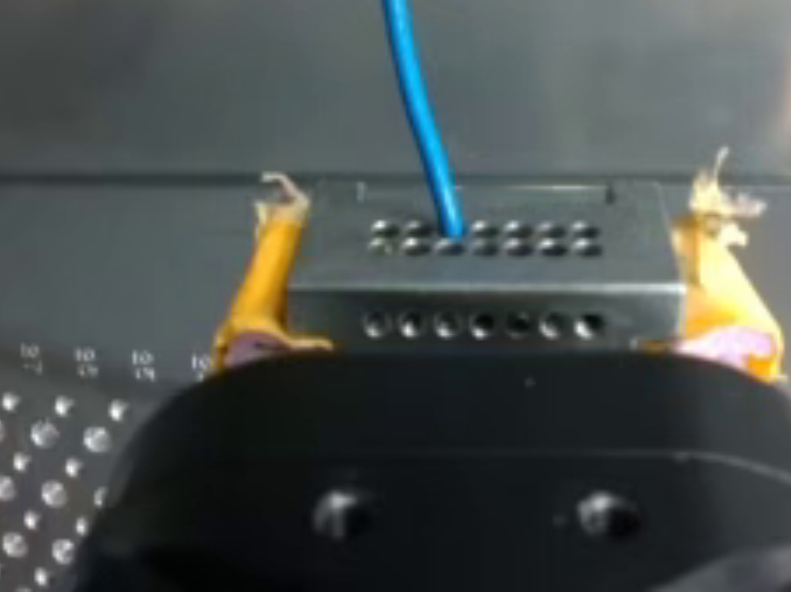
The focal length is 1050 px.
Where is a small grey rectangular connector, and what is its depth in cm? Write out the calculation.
Pixel: (558, 278)
Opposite edges: (295, 269), (673, 265)
Span in pixels = √((673 − 295)² + (269 − 265)²) = 378 px
Physical span ≈ 4.1 cm
Distance from the camera = focal length × physical span ÷ span in pixels = 1050 × 4.1 ÷ 378 = 11.4 cm
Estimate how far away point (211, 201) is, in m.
0.281
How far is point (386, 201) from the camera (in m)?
0.128
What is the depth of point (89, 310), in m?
0.304
